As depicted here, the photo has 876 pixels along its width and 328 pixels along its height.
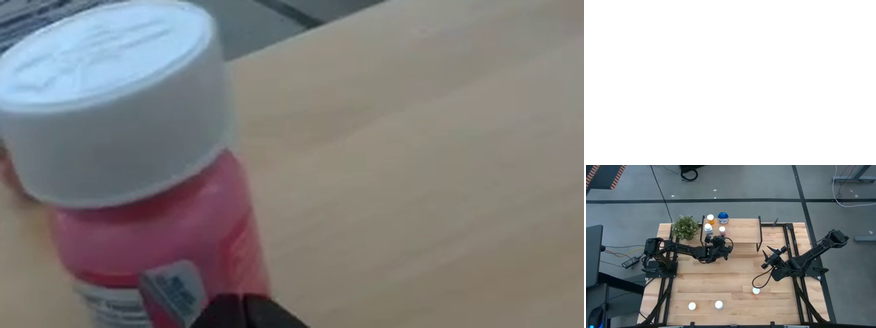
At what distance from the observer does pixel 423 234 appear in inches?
6.51

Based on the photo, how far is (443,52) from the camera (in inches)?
9.65

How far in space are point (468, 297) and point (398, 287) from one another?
0.015m

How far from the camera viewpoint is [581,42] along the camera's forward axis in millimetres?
236

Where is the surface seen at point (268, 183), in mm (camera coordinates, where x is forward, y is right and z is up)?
(191, -8, -6)

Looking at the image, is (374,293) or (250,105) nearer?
(374,293)

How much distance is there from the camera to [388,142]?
0.201 m

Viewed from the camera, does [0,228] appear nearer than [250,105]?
Yes

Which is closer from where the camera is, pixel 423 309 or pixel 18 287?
pixel 423 309

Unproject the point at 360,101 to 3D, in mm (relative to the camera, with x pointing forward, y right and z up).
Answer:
(224, 22, 21)

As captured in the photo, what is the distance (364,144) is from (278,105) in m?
0.041

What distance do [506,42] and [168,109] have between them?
0.601ft

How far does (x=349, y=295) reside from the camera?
0.151 m

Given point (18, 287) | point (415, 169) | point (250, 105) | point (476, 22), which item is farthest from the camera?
point (476, 22)

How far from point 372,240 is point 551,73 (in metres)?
0.096

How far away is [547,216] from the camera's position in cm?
16.6

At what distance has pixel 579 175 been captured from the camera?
0.582 ft

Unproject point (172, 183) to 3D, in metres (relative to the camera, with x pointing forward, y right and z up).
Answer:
(0.094, -0.018, -0.003)

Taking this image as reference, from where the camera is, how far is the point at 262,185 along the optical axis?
0.191 meters

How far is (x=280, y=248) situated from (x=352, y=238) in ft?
0.061

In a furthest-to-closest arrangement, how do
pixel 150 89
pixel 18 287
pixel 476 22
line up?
pixel 476 22, pixel 18 287, pixel 150 89

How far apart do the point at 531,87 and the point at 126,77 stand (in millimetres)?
162

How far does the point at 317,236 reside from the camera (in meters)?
0.169
